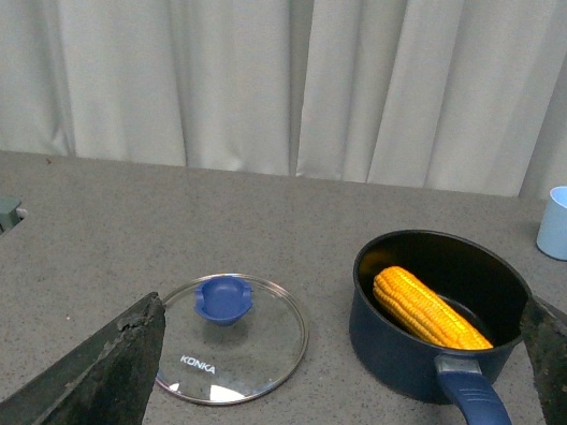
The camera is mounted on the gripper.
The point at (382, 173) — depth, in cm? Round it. Approx. 73 centimeters.
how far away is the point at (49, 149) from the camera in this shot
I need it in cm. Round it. Approx. 78 centimeters.
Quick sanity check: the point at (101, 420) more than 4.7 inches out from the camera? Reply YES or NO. NO.
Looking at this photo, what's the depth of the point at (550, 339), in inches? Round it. Approx. 3 inches.
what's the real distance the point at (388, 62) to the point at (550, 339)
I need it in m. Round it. Approx. 0.62 meters.
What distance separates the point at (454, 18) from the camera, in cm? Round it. Approx. 58 centimeters.
